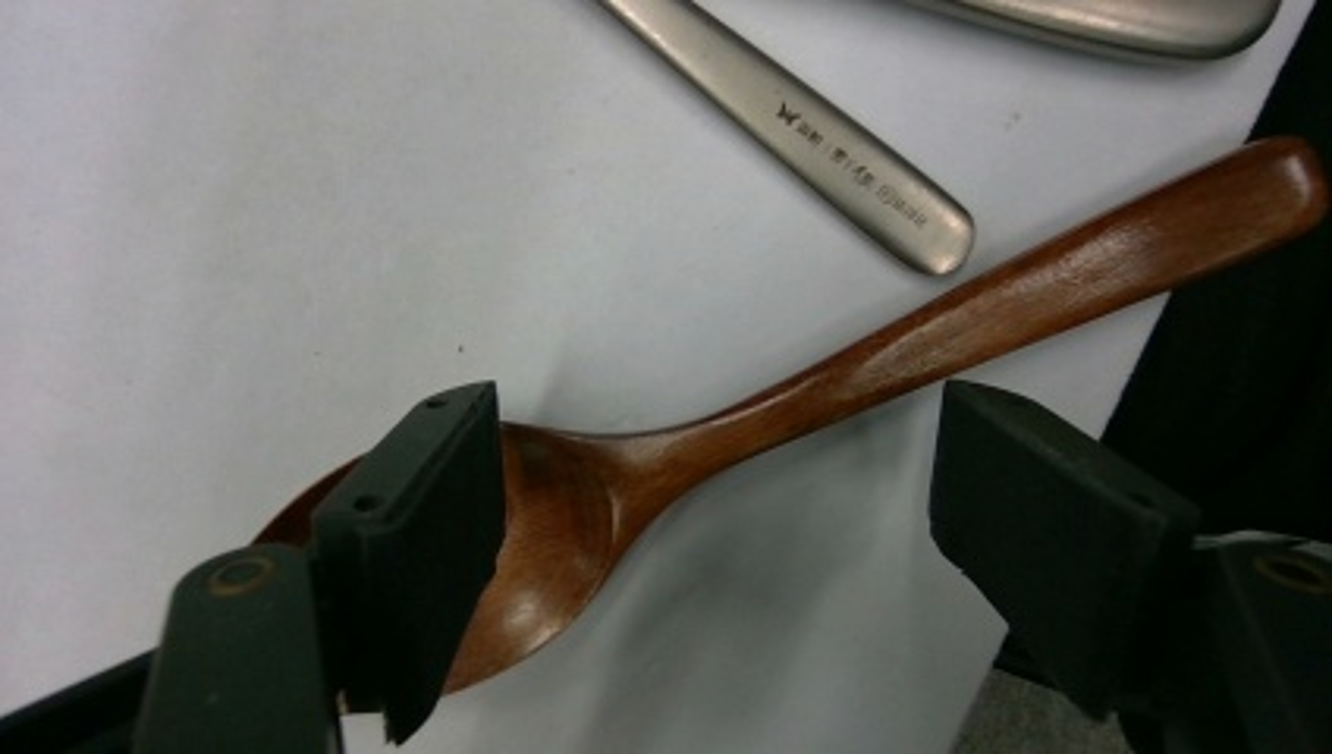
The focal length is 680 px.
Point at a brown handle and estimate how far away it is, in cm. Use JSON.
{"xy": [1242, 205], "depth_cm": 10.2}
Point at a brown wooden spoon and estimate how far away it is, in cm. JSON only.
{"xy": [589, 482], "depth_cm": 10.9}
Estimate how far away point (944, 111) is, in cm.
11.1
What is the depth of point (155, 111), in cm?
11.7
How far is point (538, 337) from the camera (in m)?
0.117
